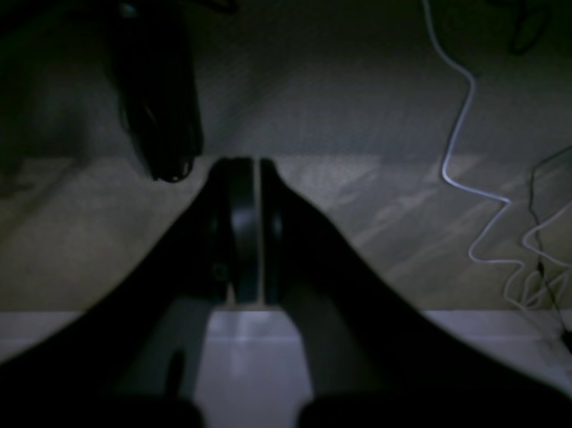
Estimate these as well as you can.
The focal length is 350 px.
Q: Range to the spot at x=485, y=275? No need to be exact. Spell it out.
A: One thousand five millimetres.
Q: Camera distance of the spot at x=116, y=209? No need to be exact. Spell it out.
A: Seven hundred nineteen millimetres.
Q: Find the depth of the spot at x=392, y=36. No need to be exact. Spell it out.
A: Five hundred fifty-three millimetres.
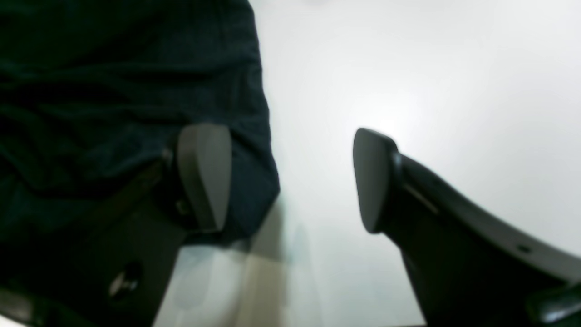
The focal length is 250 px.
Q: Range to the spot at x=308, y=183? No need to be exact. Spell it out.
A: One hundred seventy millimetres.
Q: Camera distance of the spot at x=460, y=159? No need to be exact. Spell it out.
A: One hundred eighty-three millimetres.
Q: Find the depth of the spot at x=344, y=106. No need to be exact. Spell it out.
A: One hundred eighty-four millimetres.
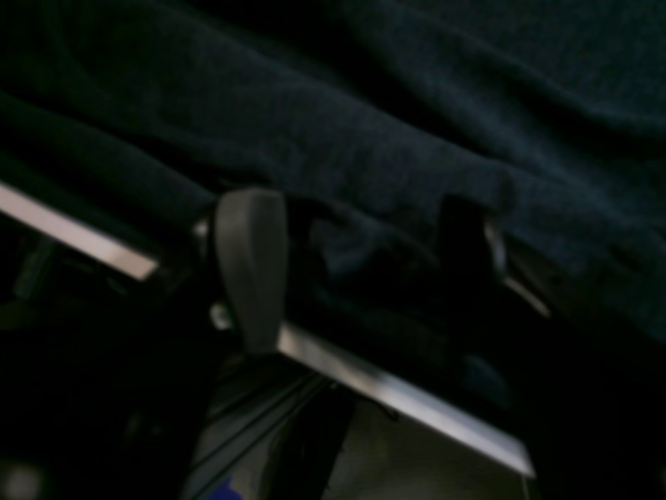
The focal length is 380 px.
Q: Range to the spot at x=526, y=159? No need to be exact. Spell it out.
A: One hundred seventeen millimetres.
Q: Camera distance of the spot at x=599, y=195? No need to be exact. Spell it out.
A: One hundred fourteen millimetres.
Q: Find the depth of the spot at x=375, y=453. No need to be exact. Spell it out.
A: Eight hundred twenty-five millimetres.
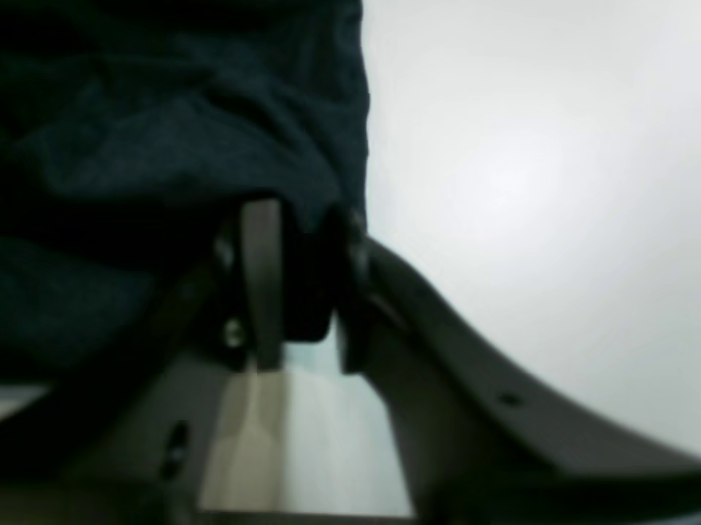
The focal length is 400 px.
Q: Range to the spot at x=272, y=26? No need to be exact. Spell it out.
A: One hundred twenty-eight millimetres.
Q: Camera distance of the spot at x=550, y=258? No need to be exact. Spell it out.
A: One hundred fifty millimetres.
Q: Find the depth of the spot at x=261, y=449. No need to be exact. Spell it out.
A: One hundred twenty-eight millimetres.
